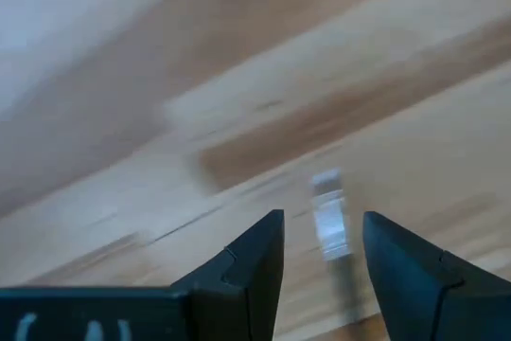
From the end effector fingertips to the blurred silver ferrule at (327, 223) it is 3 centimeters.
